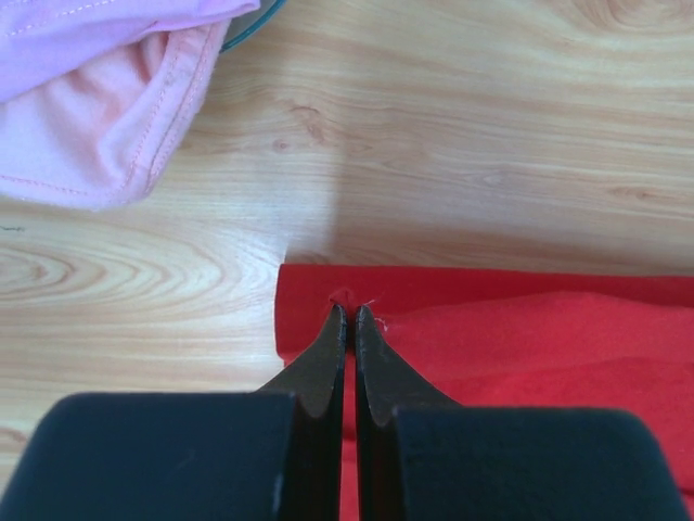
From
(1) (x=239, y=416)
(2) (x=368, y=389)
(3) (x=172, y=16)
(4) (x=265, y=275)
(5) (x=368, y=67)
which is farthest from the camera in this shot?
(4) (x=265, y=275)

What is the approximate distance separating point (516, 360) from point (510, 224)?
0.275ft

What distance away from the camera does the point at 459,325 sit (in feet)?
0.800

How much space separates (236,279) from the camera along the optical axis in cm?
24.4

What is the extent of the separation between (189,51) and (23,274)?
0.192 m

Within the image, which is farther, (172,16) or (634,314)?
(634,314)

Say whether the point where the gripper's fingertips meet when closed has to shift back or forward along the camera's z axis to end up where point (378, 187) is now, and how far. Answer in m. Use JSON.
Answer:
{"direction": "forward", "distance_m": 0.083}

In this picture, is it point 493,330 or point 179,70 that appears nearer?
point 179,70

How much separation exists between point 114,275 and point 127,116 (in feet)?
0.446

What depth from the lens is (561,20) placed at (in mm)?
212

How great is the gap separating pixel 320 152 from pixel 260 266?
0.072 meters

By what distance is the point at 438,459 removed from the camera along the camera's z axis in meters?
0.031

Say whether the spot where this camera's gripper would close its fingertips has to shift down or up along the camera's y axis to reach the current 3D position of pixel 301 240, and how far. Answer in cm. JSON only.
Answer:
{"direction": "up", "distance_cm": 3.3}

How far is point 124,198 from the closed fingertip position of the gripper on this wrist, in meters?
0.092

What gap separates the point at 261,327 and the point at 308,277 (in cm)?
4.3

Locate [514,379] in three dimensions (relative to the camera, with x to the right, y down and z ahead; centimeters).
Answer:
(10.0, 7.3, 26.4)

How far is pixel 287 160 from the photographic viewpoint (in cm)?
22.7

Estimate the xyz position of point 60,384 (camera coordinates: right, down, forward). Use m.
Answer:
(-0.182, 0.075, 0.259)

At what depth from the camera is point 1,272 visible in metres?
0.239

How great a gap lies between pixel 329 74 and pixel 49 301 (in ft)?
0.673

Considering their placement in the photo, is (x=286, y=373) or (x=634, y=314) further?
(x=634, y=314)

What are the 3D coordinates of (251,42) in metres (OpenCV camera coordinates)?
(-0.052, -0.111, 0.211)

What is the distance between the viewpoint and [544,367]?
261 mm

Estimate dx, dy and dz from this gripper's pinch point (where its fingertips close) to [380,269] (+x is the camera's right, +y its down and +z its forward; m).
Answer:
(0.016, -0.017, 0.094)

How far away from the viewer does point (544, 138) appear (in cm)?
22.7

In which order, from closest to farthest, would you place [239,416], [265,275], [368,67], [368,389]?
[239,416] → [368,389] → [368,67] → [265,275]

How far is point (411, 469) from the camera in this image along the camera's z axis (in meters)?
0.031
